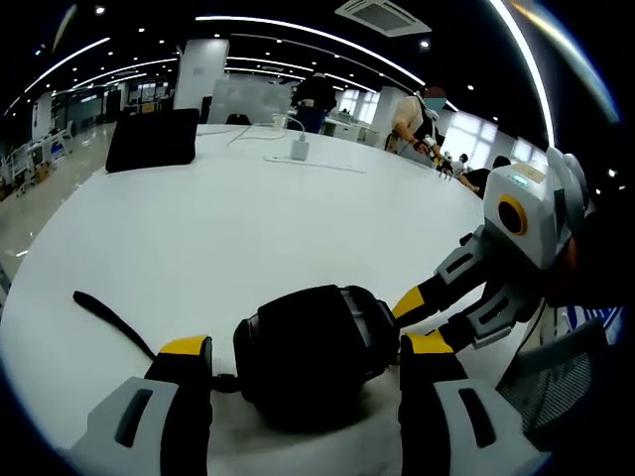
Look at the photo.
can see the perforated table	N
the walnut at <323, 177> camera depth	no walnut in view
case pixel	<312, 332>
